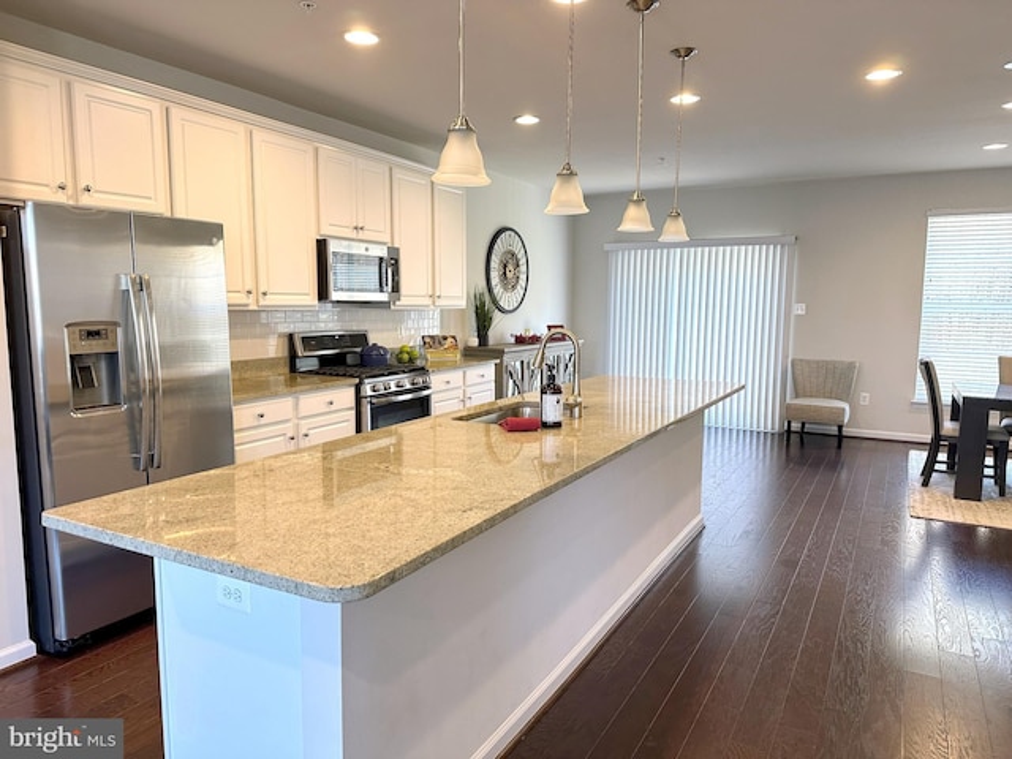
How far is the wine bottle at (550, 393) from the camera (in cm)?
261.5
